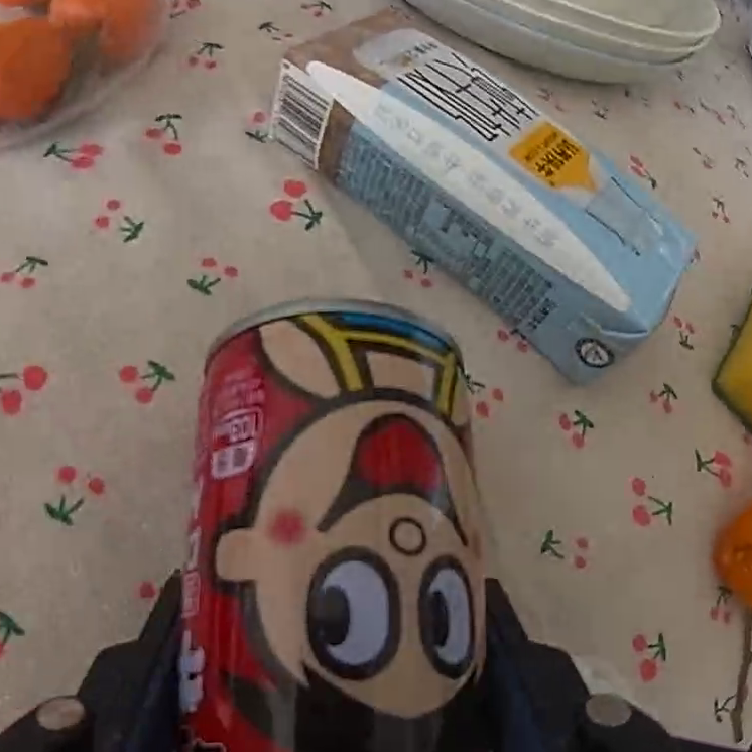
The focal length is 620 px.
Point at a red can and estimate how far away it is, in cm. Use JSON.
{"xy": [333, 739], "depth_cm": 7.5}
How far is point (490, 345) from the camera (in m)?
0.16
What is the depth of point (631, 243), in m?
0.14
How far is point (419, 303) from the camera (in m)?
0.16
